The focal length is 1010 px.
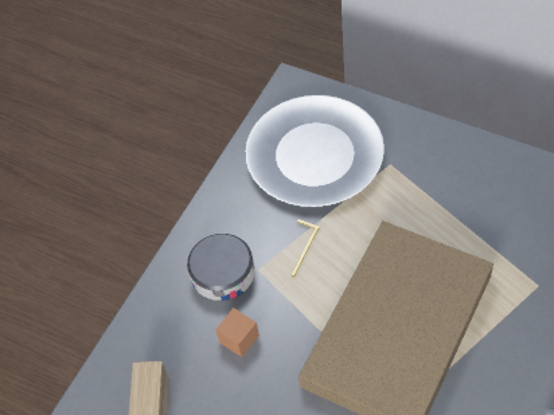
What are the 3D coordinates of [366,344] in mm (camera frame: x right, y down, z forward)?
(107, 165, 1216)

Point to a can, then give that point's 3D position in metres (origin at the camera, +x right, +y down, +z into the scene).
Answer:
(221, 266), at (-0.071, 0.075, 1.293)

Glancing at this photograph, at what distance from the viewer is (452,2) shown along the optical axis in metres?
1.582

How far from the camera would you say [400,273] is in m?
1.266

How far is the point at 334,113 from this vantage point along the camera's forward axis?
1445 millimetres

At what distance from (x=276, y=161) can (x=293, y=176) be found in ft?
0.118

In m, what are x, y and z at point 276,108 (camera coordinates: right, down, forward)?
(-0.001, -0.144, 1.453)

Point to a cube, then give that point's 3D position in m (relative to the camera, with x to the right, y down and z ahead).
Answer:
(237, 332), at (-0.048, 0.153, 1.239)

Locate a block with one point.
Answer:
(148, 398)

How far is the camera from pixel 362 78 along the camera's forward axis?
1849 millimetres

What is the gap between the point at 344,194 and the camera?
1.363 metres

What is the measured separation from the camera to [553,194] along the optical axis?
135.3 centimetres

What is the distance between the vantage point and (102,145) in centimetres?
251.6

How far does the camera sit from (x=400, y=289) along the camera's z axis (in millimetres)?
1253

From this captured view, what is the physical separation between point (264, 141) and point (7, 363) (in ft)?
3.463
